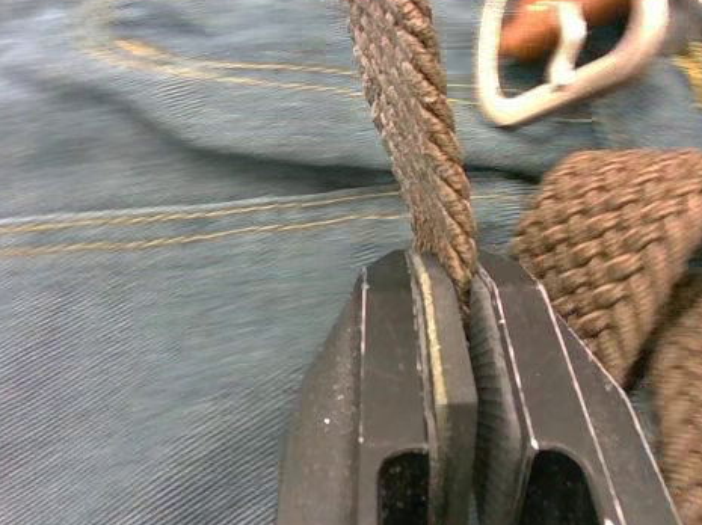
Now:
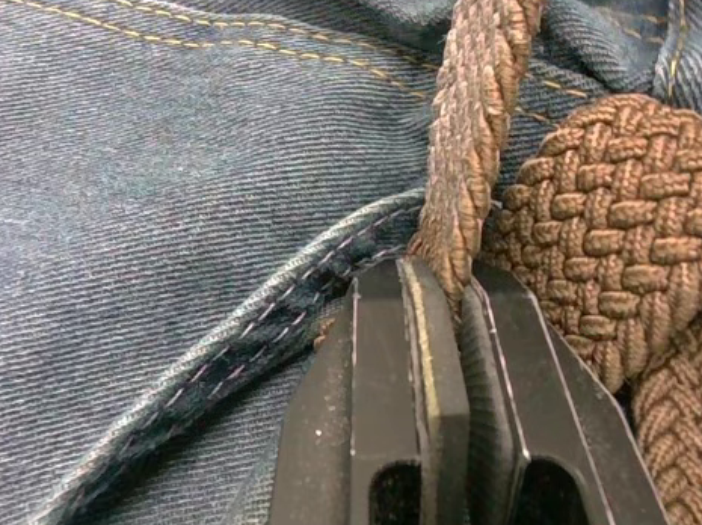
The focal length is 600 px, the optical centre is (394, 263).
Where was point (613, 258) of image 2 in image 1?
moved
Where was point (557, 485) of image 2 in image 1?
on the gripper
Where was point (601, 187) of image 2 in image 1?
moved
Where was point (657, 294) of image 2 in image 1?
moved
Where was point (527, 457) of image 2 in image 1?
moved
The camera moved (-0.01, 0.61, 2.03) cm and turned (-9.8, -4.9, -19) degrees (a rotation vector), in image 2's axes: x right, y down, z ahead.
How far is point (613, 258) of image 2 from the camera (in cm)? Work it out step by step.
Match in image 1: it moved, so can't triangulate
Depth by eye ~ 8.1 cm
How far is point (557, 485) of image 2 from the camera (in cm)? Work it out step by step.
Match in image 1: it moves with the camera, so can't triangulate
Depth by eye ~ 5.7 cm
